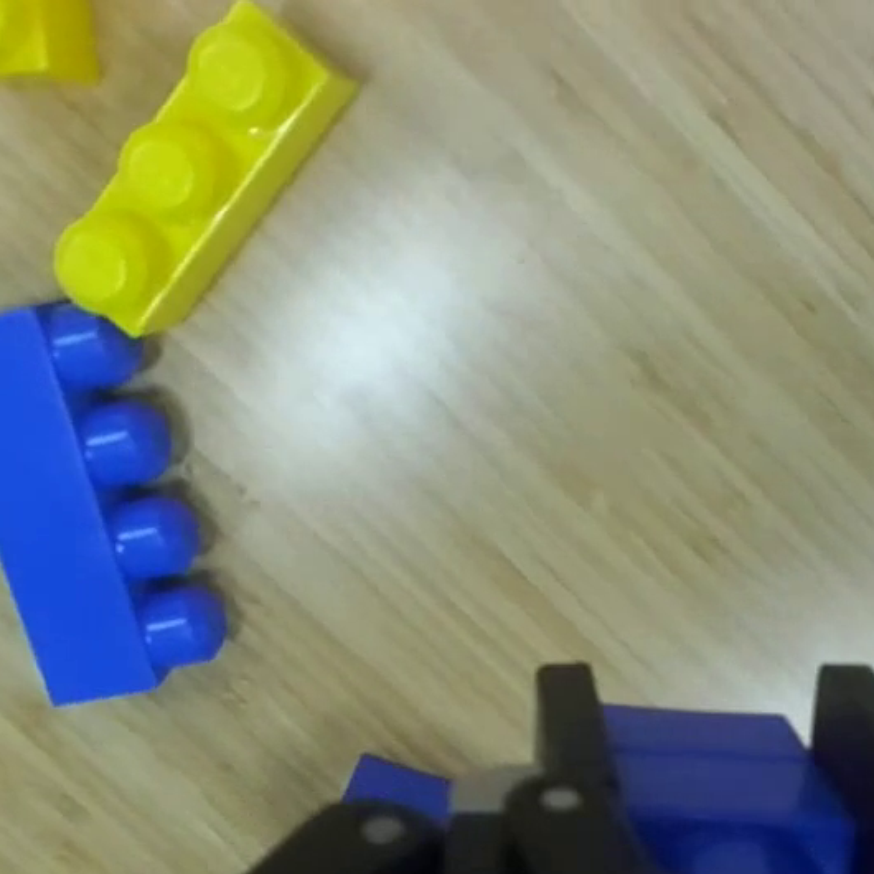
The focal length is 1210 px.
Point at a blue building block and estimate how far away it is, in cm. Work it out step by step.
Pixel: (61, 442)
Opposite edges: (21, 308), (148, 690)
Apparent span = √((148 − 21)² + (690 − 308)²) = 403 px
Actual span ≈ 12.4 cm
Distance = focal length × actual span / apparent span = 1210 × 12.4 / 403 = 37.2 cm
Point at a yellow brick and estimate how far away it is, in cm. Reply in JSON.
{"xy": [208, 162], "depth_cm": 32.3}
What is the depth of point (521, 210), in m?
0.37
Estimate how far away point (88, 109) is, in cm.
37.5
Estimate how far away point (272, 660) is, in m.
0.42
